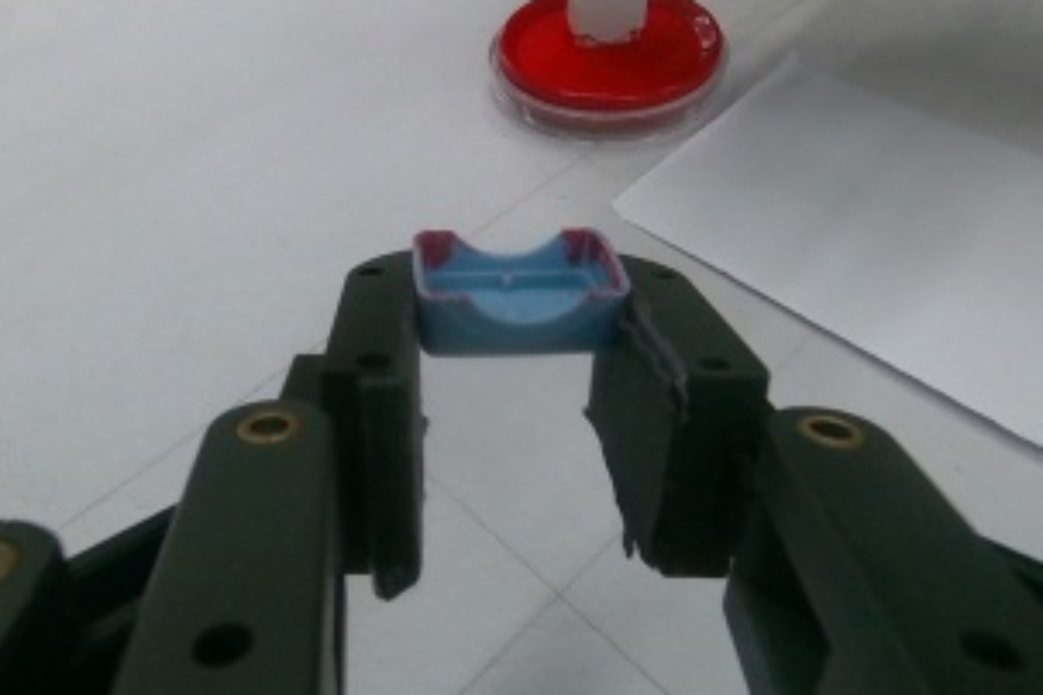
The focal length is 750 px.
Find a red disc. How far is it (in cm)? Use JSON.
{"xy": [638, 73], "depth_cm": 24.0}
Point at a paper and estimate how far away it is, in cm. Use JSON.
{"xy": [982, 263], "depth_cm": 19.6}
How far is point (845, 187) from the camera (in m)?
0.218
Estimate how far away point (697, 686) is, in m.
0.138
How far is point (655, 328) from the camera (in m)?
0.094
